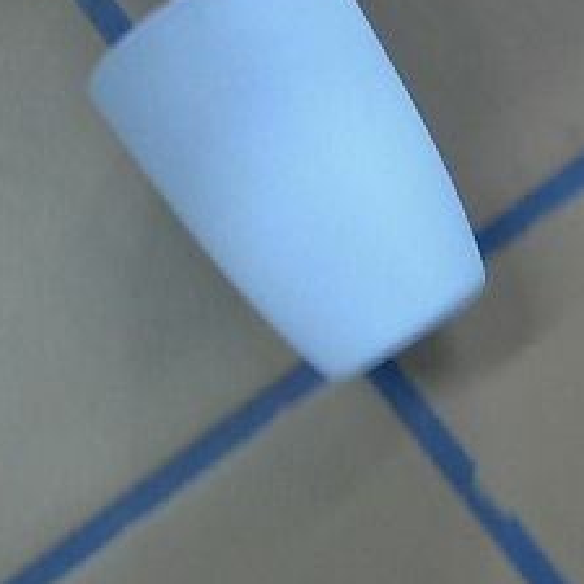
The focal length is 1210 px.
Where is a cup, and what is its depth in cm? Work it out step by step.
Location: (255, 97)
Edge pixels: (192, 233), (409, 97)
Apparent size = √((409 − 192)² + (233 − 97)²) = 256 px
Actual size ≈ 6.9 cm
Distance = focal length × actual size ÷ apparent size = 1210 × 6.9 ÷ 256 = 32.6 cm
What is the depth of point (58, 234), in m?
0.380
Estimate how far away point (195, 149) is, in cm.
31.3
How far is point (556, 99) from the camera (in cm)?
37.6
